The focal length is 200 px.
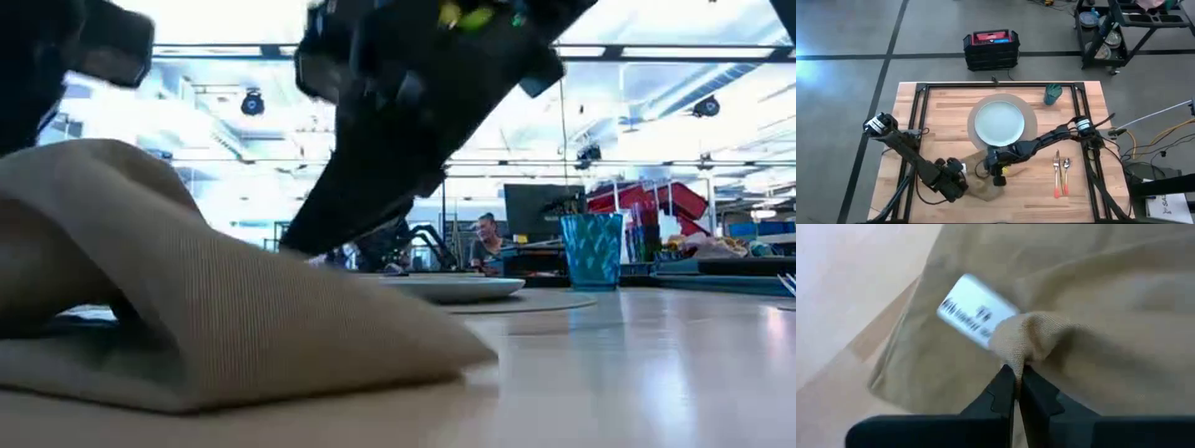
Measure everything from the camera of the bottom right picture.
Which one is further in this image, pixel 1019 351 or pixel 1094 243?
pixel 1094 243

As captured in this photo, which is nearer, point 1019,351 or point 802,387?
point 1019,351

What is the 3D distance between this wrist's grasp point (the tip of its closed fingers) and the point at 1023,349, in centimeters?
1.4

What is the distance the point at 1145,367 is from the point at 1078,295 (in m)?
0.073

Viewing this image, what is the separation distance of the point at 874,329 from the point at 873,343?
0.011 m

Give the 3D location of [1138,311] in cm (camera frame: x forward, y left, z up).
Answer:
(15.3, -10.8, 2.0)

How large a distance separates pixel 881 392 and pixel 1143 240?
0.231 m

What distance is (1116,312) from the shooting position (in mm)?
152

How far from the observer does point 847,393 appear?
0.149 metres

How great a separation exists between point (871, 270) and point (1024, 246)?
0.114 metres

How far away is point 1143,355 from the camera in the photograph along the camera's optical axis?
14.8 cm

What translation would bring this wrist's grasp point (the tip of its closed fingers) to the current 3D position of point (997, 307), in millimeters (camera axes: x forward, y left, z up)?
(37, 10, 41)

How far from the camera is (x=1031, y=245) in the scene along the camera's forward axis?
151 millimetres

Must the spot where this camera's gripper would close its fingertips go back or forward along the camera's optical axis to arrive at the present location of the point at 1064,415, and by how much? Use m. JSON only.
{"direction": "back", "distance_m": 0.053}

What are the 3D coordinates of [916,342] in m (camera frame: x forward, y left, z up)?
(0.150, 0.060, -0.004)

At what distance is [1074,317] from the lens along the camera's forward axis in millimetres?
149

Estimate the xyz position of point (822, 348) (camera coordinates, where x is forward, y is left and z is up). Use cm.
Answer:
(14.7, 12.9, -0.8)

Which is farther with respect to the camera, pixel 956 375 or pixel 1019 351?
pixel 956 375

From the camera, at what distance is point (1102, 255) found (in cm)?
15.2

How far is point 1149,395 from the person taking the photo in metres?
0.154

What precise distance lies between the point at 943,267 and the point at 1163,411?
0.200m

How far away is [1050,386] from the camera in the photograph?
78 mm

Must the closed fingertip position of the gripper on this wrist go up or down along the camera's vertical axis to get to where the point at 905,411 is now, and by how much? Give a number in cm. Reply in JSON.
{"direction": "down", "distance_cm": 3.6}

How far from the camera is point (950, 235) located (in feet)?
0.486

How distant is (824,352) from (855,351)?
0.87 inches
